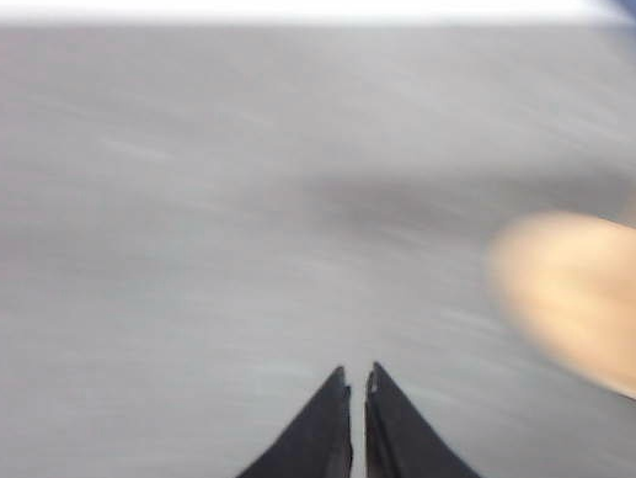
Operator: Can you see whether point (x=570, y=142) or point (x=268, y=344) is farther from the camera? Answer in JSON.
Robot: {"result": "point (x=570, y=142)"}
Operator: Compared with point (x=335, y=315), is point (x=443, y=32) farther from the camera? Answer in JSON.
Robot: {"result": true}
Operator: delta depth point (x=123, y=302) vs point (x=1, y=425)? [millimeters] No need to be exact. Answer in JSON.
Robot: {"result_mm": 64}
